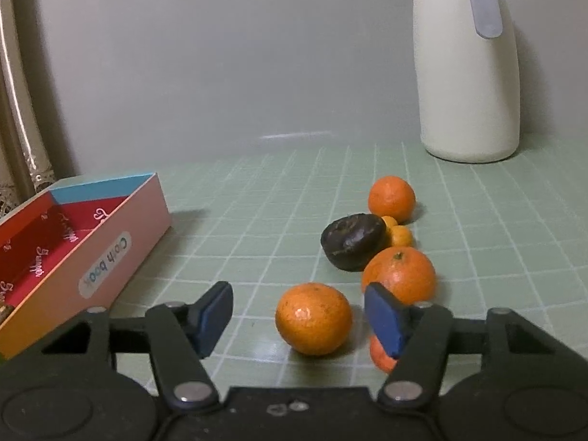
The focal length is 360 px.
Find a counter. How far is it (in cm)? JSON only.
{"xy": [548, 224], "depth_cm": 24.4}
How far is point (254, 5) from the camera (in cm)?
48.5
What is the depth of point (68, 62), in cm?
60.7
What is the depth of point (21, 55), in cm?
59.3
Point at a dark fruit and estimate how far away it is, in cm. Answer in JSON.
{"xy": [353, 240], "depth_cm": 23.6}
